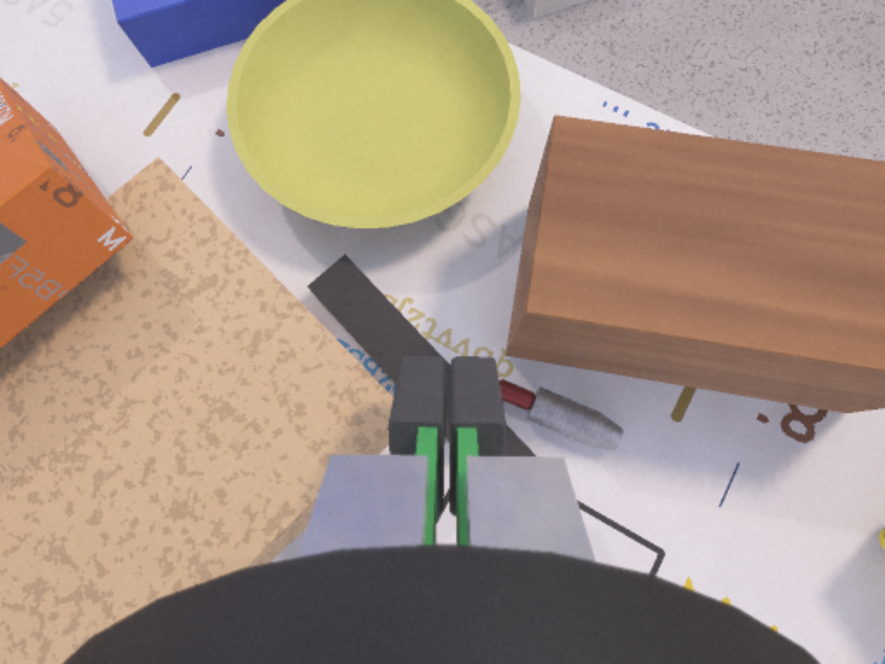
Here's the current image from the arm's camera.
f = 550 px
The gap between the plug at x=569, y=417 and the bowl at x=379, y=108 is 4.9 cm.
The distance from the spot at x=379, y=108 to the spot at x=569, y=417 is 11.2 cm.
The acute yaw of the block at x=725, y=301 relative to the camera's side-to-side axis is 10 deg.
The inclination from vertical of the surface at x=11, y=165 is 63 deg.
